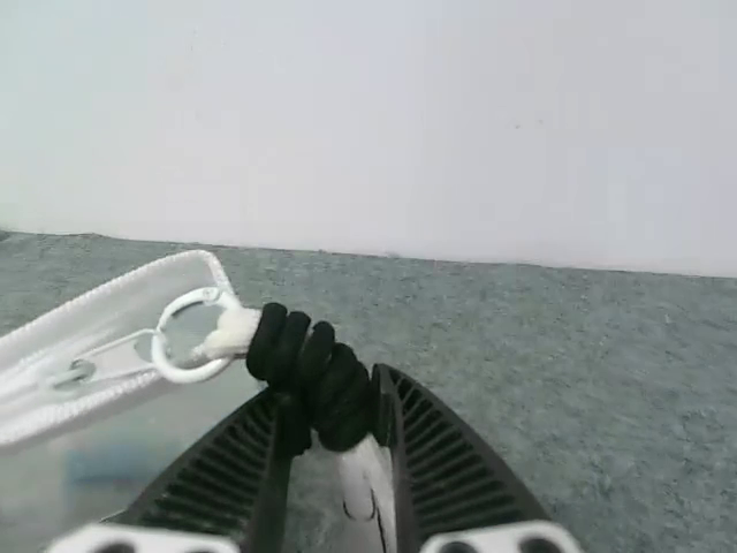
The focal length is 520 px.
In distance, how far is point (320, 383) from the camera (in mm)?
120

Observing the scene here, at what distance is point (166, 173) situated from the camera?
19.45 inches

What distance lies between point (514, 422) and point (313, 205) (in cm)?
27.4

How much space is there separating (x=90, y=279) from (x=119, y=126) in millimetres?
142

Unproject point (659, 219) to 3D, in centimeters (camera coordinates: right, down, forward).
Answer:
(24.9, -5.1, 46.3)

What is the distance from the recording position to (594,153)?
1.432 ft

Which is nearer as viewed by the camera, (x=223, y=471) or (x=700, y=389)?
(x=223, y=471)

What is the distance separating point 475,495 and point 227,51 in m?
0.428

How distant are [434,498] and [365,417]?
0.039 metres

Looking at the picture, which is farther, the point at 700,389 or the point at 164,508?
the point at 700,389

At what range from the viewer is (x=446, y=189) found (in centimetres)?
47.1

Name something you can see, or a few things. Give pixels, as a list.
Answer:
- knotted black cord [304,362]

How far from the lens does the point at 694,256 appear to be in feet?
1.567

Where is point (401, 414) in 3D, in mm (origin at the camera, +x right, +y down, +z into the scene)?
(5, 29, 110)

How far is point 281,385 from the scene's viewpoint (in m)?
0.118

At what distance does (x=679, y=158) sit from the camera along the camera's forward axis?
43.0 cm

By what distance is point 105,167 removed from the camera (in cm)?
49.7
